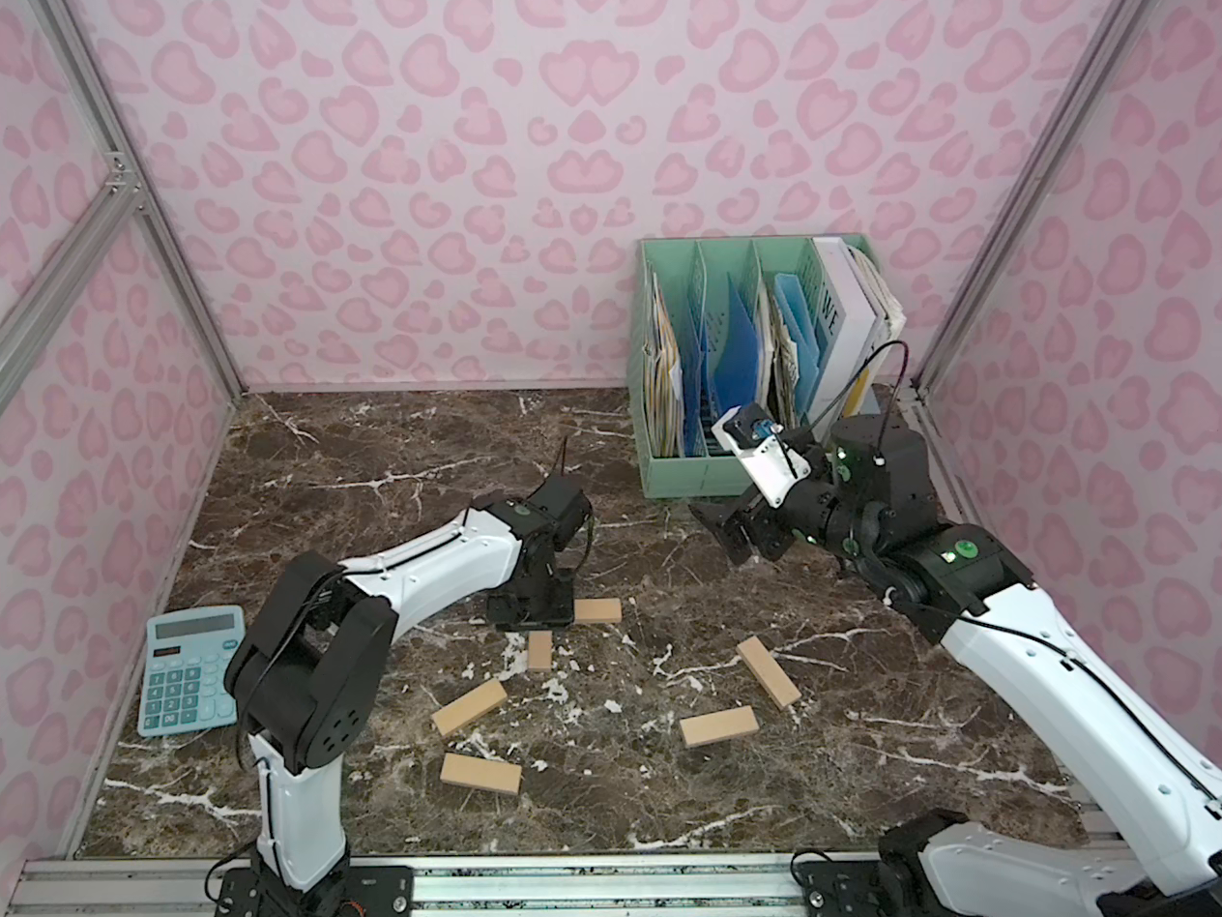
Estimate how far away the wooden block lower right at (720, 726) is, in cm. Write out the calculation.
Edge pixels: (682, 734), (758, 719)
True size ≈ 9.5 cm
Size in the image = √((758 - 682)² + (734 - 719)²) = 77 px
Focal length ≈ 720 px
Distance from the camera = focal length × true size / size in the image = 720 × 9.5 / 77 = 88.8 cm
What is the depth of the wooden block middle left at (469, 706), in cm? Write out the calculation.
Edge pixels: (435, 726), (503, 687)
True size ≈ 9.2 cm
Size in the image = √((503 - 435)² + (726 - 687)²) = 78 px
Distance from the camera = focal length × true size / size in the image = 720 × 9.2 / 78 = 84.9 cm
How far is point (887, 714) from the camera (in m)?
0.879
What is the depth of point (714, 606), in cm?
97.4
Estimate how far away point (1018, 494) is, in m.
1.056
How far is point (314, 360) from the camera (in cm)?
123.3
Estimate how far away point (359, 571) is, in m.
0.539
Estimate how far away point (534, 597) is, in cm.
78.0
